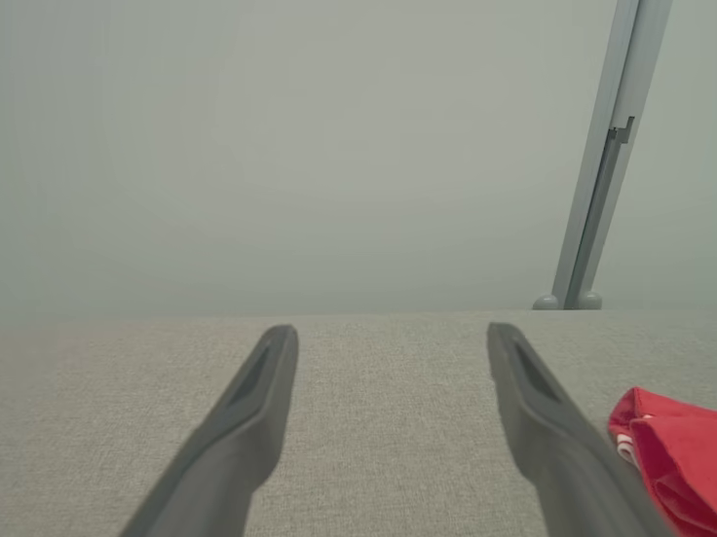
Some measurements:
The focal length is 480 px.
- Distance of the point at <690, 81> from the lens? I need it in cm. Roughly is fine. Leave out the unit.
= 60
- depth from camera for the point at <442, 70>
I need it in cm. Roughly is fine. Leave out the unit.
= 58
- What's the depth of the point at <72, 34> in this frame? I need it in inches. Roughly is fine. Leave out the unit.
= 21
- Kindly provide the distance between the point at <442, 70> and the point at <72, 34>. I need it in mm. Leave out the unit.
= 409
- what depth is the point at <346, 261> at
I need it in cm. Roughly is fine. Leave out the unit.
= 66
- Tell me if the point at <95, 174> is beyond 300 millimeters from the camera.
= Yep
